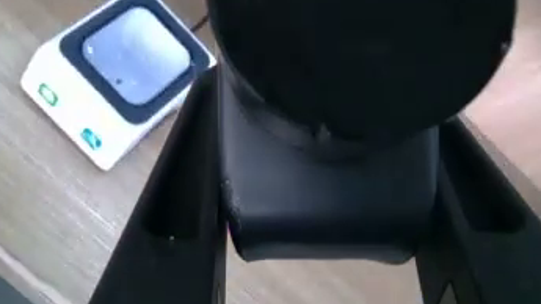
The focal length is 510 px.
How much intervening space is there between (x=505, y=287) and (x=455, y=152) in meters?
0.030

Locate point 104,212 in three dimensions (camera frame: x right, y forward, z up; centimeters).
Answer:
(-12.7, 39.2, -4.5)

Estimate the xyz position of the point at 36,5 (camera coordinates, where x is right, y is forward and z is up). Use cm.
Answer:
(-19.7, 41.7, 12.4)

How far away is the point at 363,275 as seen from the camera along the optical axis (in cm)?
50.0

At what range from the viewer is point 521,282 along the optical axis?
0.248ft

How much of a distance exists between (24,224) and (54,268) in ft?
0.123

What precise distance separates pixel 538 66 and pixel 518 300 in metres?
0.561

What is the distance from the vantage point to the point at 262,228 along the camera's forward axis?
84mm

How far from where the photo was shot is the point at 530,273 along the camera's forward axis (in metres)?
0.077

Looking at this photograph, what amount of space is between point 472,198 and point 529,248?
1.5 cm

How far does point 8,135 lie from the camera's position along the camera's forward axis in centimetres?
37.4

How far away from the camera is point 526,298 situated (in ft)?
0.241

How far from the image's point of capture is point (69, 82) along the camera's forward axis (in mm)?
357

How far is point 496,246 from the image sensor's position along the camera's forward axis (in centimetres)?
8.0

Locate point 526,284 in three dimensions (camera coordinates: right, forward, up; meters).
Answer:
(0.037, 0.075, -0.019)

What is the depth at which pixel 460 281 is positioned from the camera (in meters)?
0.081
